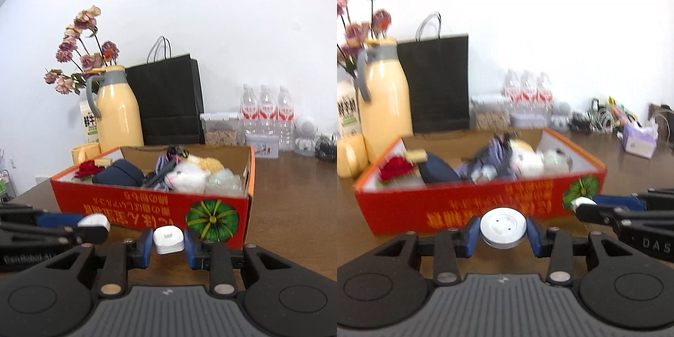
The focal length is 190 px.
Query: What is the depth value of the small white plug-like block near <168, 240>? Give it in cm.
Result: That's 13.1 cm.
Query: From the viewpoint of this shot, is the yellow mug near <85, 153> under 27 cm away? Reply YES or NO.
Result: NO
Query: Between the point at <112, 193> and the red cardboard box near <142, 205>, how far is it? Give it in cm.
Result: Around 4.6 cm.
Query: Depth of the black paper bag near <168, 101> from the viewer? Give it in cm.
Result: It's about 60.2 cm away.
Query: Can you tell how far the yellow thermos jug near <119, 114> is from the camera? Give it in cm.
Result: Close to 52.7 cm.
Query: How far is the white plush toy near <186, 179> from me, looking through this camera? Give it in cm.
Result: About 27.2 cm.
